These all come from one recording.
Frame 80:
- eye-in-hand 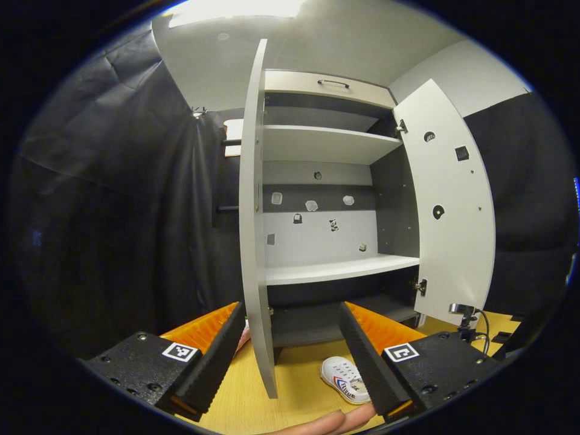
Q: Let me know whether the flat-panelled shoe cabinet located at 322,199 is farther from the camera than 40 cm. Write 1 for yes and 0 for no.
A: 1
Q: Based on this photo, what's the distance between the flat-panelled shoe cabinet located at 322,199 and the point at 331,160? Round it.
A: 19 cm.
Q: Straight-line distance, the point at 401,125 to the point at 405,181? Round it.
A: 23 cm.
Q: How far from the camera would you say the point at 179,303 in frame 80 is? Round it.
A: 68 cm.
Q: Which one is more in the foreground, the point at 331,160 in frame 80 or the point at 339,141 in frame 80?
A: The point at 339,141 in frame 80.
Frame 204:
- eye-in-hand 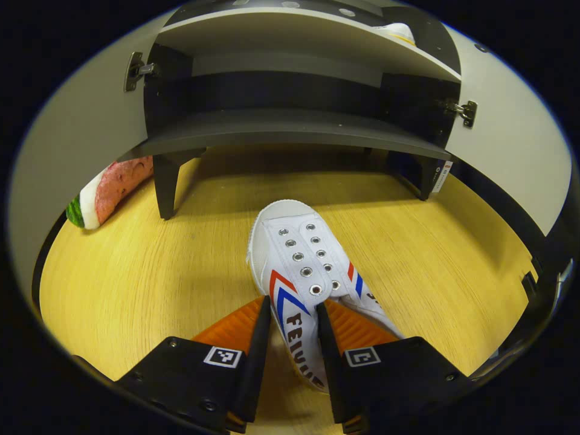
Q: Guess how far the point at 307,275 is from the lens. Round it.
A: 14 cm.
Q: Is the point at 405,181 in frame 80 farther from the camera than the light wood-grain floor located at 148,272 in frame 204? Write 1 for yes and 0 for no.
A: 1
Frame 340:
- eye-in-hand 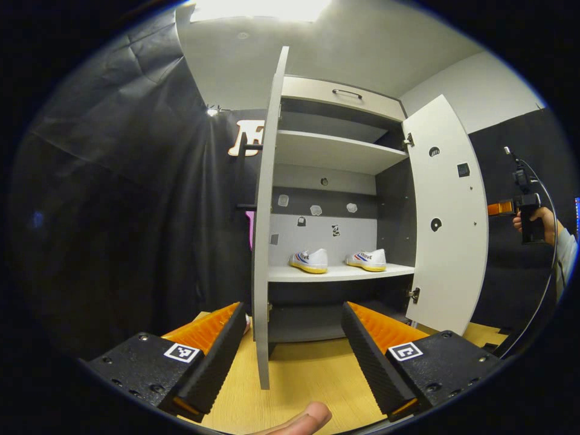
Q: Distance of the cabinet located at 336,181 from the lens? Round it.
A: 82 cm.
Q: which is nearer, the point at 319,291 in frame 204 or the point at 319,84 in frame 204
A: The point at 319,291 in frame 204.
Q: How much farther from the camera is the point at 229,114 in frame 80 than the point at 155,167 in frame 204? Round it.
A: 78 cm.
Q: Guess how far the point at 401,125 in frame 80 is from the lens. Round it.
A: 52 cm.
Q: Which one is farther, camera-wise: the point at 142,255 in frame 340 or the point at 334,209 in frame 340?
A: The point at 334,209 in frame 340.
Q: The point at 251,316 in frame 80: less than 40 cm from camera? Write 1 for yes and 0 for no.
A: 1
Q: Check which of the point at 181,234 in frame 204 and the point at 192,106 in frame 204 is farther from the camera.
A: The point at 192,106 in frame 204.
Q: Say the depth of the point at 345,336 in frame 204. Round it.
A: 8 cm.
